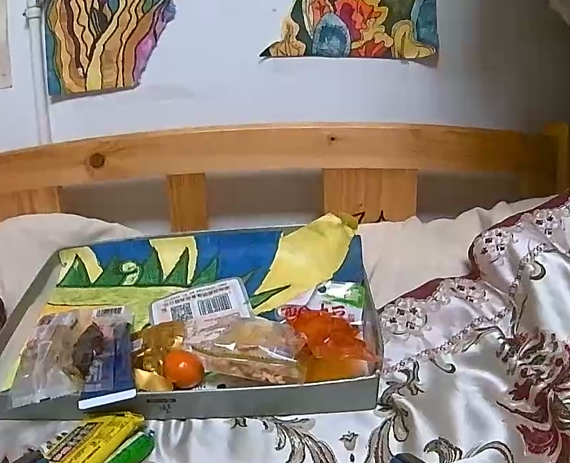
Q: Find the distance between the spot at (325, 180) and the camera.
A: Somewhere near 63.4 cm.
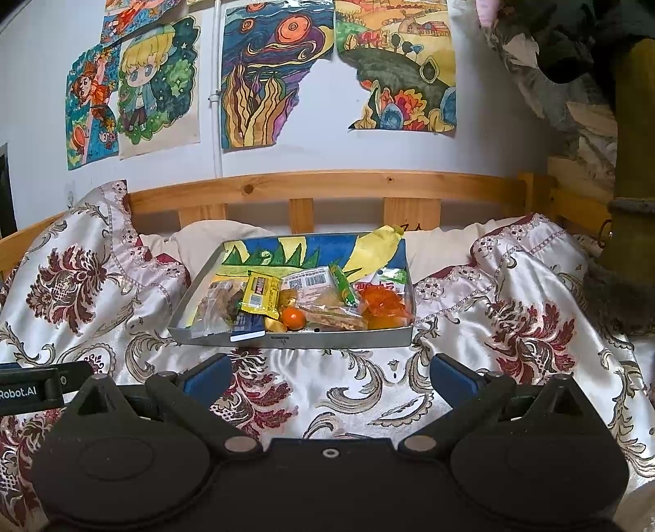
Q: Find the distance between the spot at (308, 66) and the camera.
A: Somewhere near 54.4 cm.
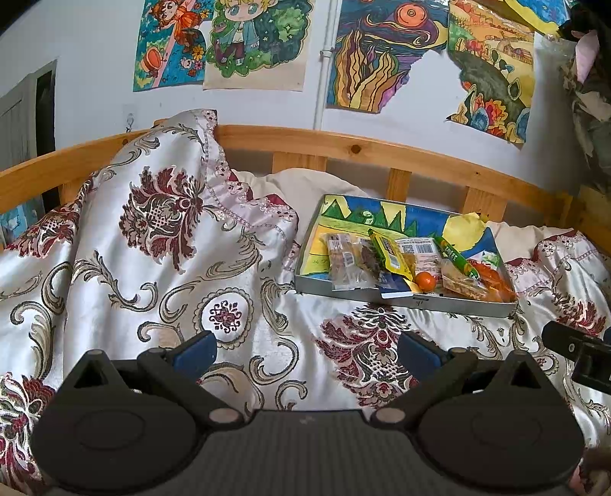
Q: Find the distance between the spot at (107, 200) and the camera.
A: Somewhere near 27.6 cm.
